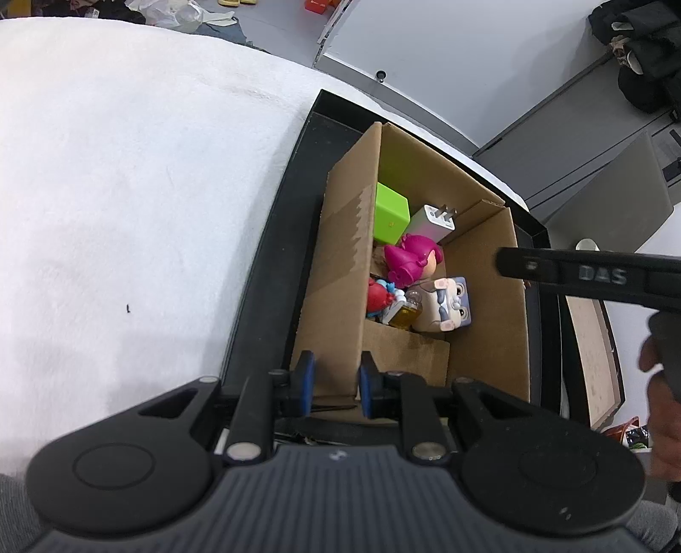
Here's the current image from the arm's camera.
For this image, determine the depth of point (567, 173). In cm, please. Answer: 91.6 centimetres
I'd like the distance from the camera to point (479, 483). In cm, please. Answer: 4.5 centimetres
Point (600, 232) nearer to the lens than point (317, 55)? Answer: yes
Which has the larger distance to the camera, point (541, 398) or point (370, 206)? Answer: point (541, 398)
